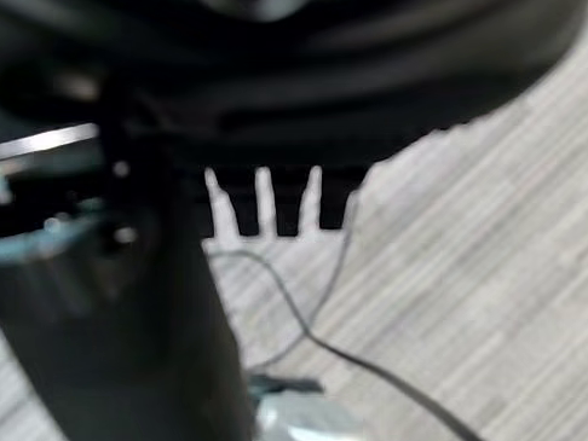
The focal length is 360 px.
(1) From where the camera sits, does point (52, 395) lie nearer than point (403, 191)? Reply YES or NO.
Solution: YES
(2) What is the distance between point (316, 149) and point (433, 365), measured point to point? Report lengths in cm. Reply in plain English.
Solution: They're about 76.8 centimetres apart.
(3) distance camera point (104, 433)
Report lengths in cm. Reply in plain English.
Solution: Around 6.4 centimetres.
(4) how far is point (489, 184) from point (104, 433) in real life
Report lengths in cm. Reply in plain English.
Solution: The distance is about 83.3 centimetres.
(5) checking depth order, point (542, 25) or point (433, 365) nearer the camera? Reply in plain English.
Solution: Point (542, 25) is closer to the camera.
